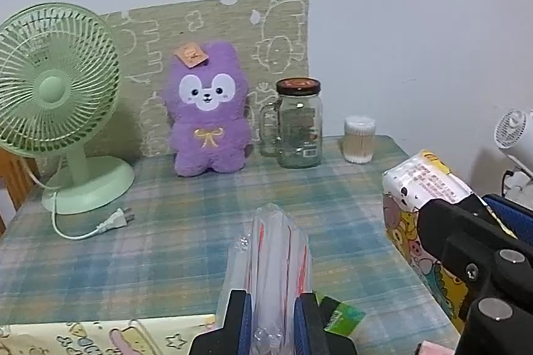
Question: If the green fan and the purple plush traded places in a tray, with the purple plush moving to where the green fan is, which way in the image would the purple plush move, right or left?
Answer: left

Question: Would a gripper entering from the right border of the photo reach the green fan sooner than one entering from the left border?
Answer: no

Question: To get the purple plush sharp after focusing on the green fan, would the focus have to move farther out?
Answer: yes

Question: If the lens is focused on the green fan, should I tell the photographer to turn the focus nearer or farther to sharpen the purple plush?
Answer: farther

